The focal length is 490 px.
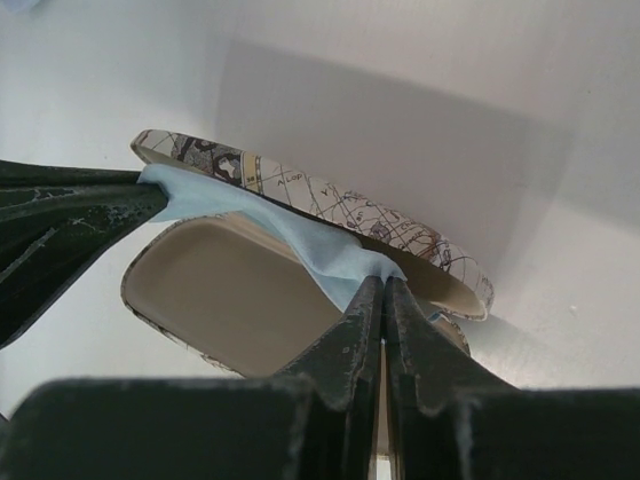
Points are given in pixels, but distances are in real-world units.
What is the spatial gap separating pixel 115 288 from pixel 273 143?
15.7 centimetres

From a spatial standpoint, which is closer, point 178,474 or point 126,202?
point 178,474

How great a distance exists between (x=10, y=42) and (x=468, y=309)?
338 mm

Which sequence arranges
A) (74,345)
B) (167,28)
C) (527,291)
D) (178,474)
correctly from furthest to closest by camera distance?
(74,345) → (167,28) → (527,291) → (178,474)

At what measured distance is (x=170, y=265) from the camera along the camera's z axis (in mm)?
226

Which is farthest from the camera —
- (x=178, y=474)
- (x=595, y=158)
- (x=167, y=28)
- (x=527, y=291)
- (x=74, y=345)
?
(x=74, y=345)

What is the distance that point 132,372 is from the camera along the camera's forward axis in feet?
1.091

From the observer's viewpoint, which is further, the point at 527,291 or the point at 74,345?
the point at 74,345

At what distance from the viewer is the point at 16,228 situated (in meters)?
0.174

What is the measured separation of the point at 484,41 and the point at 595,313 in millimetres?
106

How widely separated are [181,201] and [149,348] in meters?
0.149

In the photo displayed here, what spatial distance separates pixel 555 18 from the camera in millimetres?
155

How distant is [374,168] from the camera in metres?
0.205

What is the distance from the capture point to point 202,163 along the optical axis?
0.187 meters

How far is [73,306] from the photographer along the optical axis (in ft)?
1.168

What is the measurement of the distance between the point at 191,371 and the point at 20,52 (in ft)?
0.750

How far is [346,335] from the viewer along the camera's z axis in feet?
0.323

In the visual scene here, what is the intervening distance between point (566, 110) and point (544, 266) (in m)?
0.056

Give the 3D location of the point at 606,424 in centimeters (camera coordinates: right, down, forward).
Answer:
(1.9, 1.2, 3.1)

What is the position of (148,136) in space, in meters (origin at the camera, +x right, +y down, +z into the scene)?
(-0.067, -0.041, 0.204)

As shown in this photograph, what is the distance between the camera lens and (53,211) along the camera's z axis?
0.581ft

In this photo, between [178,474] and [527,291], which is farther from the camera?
[527,291]

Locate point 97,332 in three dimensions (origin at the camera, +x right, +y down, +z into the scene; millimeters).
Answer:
(-143, 60, 345)
